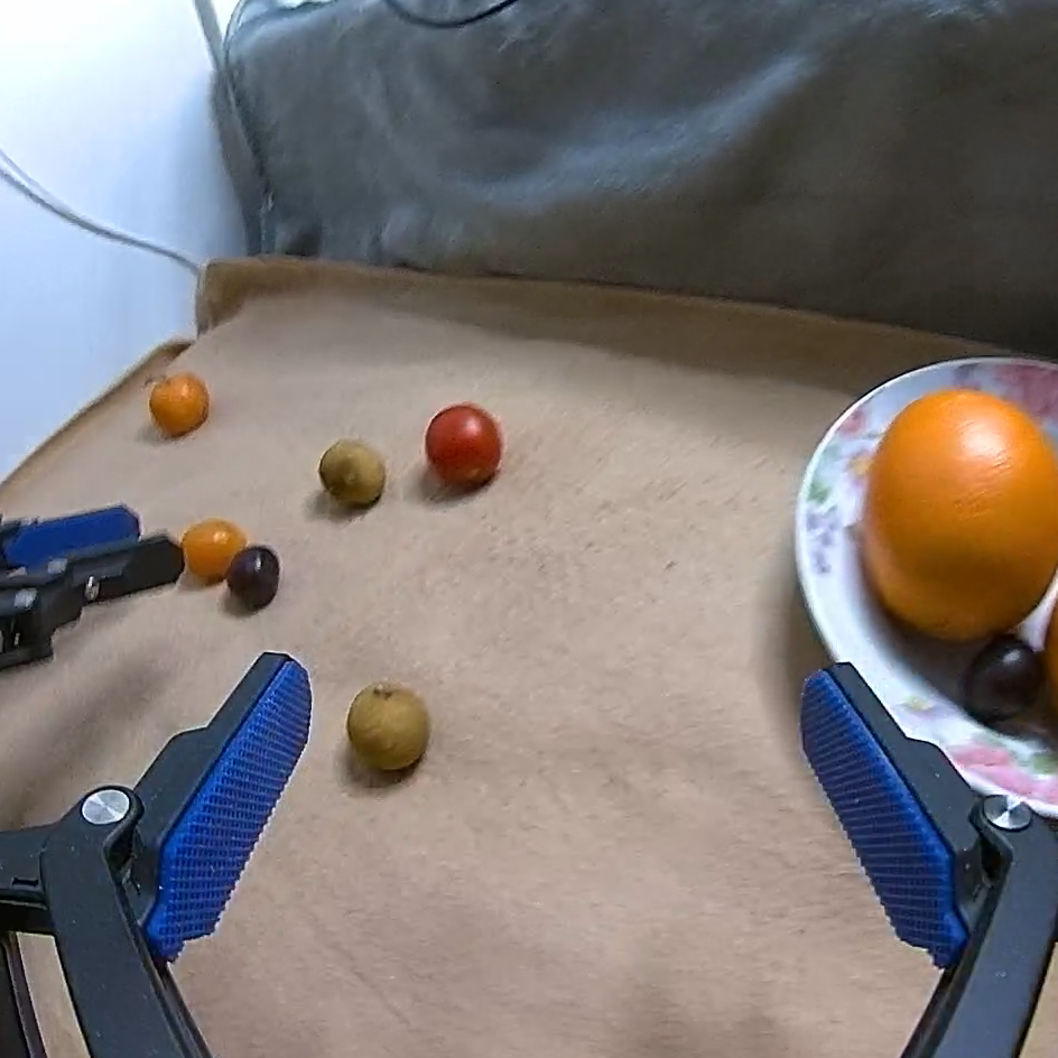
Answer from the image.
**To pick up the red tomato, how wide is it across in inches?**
1.2in

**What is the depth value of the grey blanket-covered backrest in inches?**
8.7in

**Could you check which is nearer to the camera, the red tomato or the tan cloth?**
the tan cloth

